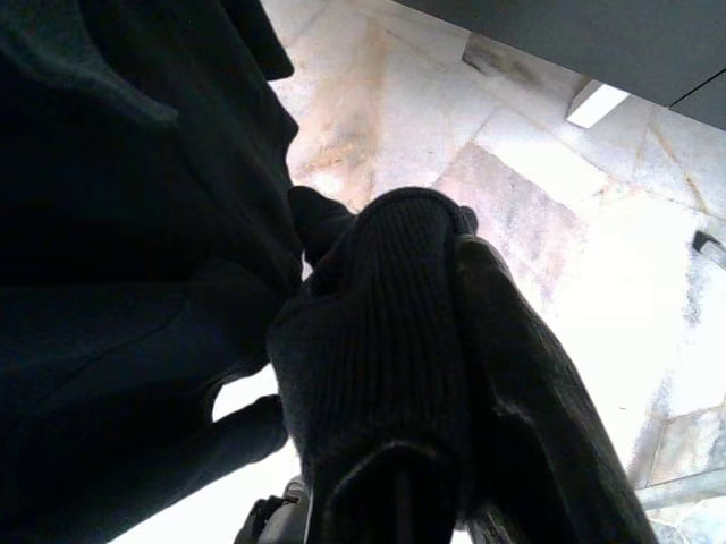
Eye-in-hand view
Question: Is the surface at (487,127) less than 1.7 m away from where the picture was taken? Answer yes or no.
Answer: Yes

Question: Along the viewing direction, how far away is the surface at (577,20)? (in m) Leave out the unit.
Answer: 0.400

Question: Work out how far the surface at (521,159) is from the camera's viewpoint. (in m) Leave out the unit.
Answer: 0.697

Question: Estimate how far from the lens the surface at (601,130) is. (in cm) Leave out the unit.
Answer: 70.9

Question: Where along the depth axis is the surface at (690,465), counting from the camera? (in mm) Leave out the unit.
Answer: 652

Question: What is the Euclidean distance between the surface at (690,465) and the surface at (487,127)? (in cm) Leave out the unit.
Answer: 56.8

